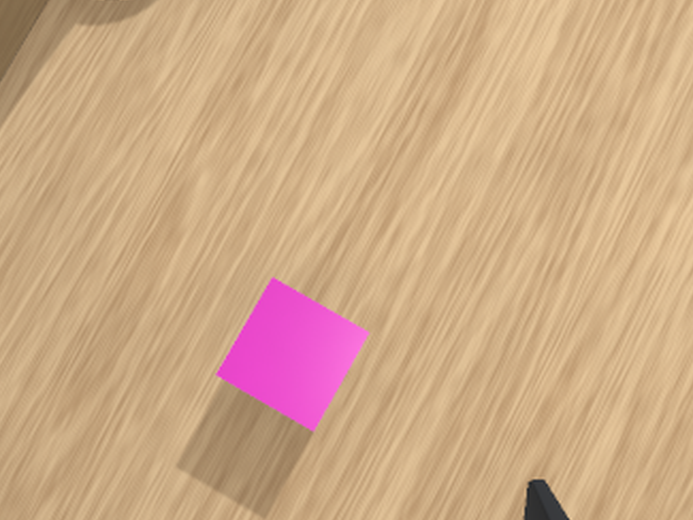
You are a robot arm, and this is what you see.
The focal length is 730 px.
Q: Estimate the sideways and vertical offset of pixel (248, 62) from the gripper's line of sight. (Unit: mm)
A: 26 mm to the left, then 59 mm up
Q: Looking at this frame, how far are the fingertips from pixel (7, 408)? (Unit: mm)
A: Approx. 231 mm
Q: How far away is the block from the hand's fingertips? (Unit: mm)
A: Approx. 148 mm
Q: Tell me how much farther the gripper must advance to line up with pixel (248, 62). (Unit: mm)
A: Approx. 241 mm
